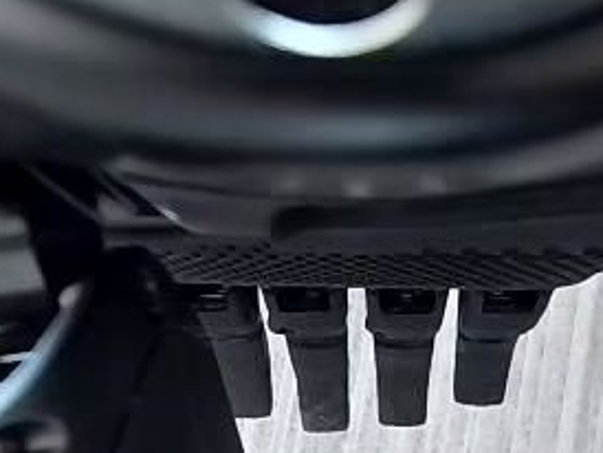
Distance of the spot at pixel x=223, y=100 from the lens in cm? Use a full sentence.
The estimated depth of the spot at pixel x=223, y=100 from the camera is 5.6 cm.

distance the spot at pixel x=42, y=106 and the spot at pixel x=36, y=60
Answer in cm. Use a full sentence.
The distance of the spot at pixel x=42, y=106 from the spot at pixel x=36, y=60 is about 0.4 cm.

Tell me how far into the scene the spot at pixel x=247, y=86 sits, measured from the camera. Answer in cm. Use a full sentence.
The camera is separated from the spot at pixel x=247, y=86 by 5.5 cm.

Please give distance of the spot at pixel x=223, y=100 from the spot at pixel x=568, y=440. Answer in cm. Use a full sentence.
A string stretched from the spot at pixel x=223, y=100 to the spot at pixel x=568, y=440 would measure 61.3 cm.

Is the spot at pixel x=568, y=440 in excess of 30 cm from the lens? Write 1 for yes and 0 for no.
1

